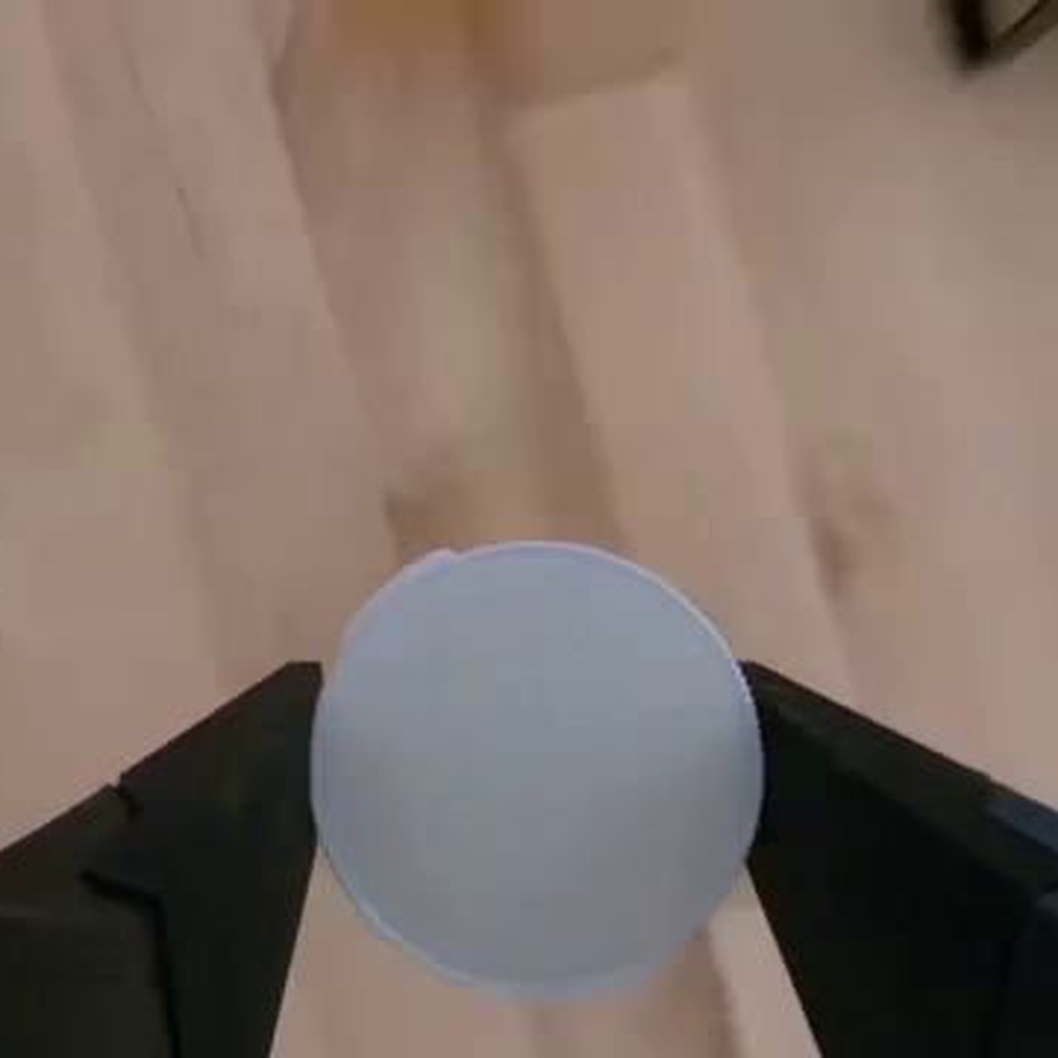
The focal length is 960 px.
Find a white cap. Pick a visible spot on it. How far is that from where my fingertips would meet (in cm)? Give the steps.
Where the fingertips would meet: pixel (536, 697), depth: about 10.9 cm
White cap: pixel (539, 739), depth: about 9.9 cm
Ahead = object depth - fingertip depth = 9.9 - 10.9 = -1.0 cm
Right of the fingertips: about -0.1 cm
Down from the fingertips: about 0.3 cm
Distance = sqrt(ahead^2 + right^2 + down^2) = sqrt((-1.0)^2 + (-0.1)^2 + 0.3^2) = 1.0 cm
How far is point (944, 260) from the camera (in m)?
0.219
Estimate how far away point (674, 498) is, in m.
0.218
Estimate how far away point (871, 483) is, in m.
0.218
